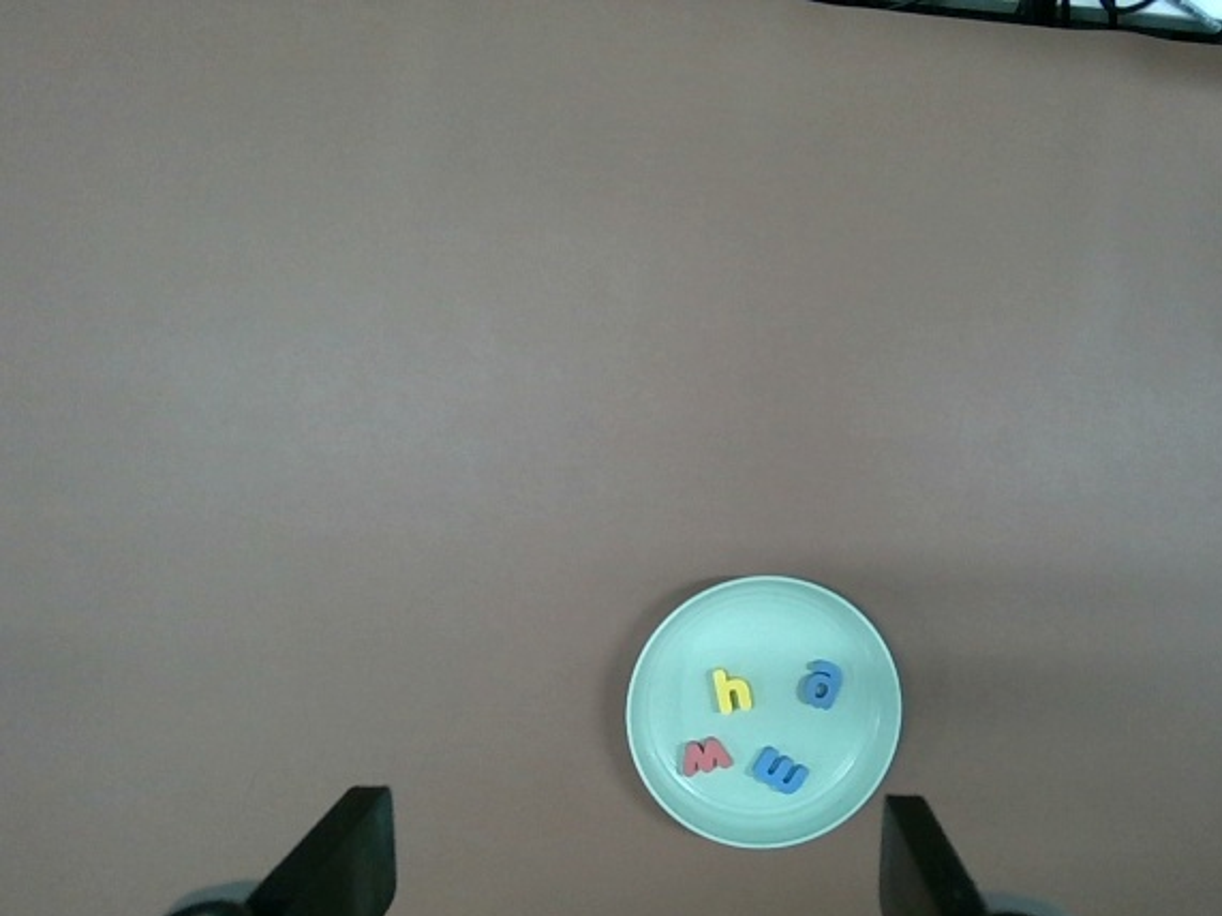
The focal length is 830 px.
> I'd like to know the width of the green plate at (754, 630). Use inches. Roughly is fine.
Maybe 8in.
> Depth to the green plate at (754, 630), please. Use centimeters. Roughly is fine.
61cm or so.
